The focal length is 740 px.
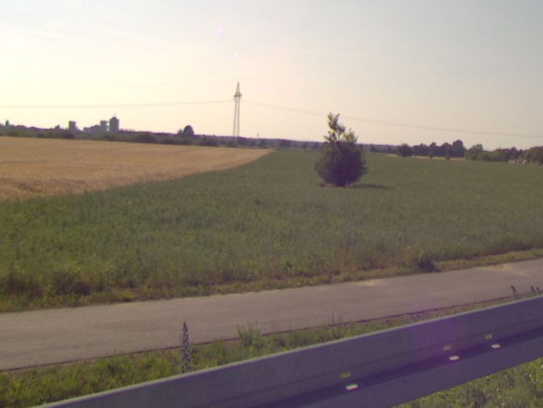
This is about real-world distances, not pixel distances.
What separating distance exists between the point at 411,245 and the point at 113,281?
1004 cm

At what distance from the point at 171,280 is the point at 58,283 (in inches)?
90.3

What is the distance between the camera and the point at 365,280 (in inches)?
660

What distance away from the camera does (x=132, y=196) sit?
116ft

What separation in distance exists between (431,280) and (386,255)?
2.49 m

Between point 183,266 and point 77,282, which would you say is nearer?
point 77,282

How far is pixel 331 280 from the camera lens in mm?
16393

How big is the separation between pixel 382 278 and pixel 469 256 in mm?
6319

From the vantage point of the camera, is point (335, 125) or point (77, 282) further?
point (335, 125)

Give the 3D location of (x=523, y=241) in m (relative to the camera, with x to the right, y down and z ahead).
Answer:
(8.80, 1.24, 25.85)

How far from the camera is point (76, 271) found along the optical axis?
1323 centimetres

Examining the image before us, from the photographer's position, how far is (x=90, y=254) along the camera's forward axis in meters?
16.3

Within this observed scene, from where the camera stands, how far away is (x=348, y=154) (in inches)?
2691

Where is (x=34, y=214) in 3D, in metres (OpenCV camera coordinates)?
(-7.72, 0.32, 24.60)

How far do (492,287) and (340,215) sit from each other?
49.1ft

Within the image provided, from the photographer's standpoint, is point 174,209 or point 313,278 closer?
point 313,278

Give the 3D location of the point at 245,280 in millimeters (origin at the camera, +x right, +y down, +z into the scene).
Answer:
(-532, 1502, 15608)

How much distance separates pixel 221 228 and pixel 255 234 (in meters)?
1.95

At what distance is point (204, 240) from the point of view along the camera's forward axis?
1968cm

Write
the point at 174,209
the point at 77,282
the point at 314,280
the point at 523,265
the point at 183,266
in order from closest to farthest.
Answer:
1. the point at 77,282
2. the point at 183,266
3. the point at 314,280
4. the point at 523,265
5. the point at 174,209

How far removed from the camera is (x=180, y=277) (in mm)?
14609

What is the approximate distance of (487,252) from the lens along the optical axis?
23.5m

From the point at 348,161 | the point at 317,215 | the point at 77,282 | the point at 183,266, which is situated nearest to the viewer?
the point at 77,282
